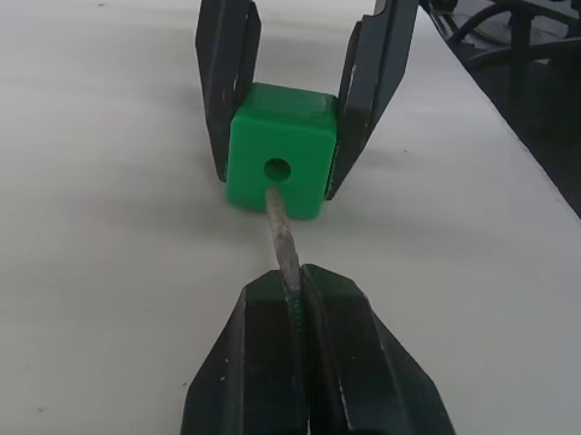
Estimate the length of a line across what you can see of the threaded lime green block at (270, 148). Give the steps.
True size ≈ 2.7 cm
Endpoints: (231, 142), (332, 159)
Size in pixels = √((332 − 231)² + (159 − 142)²) = 102 px
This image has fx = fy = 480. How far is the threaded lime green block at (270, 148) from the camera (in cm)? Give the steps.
Distance = focal length × true size / size in pixels = 480 × 2.7 / 102 = 12.7 cm
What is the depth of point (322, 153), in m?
0.124
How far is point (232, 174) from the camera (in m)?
0.132
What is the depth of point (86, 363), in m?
0.099
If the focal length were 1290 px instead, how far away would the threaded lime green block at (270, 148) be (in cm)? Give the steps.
Distance = focal length × true size / size in pixels = 1290 × 2.7 / 102 = 34.1 cm
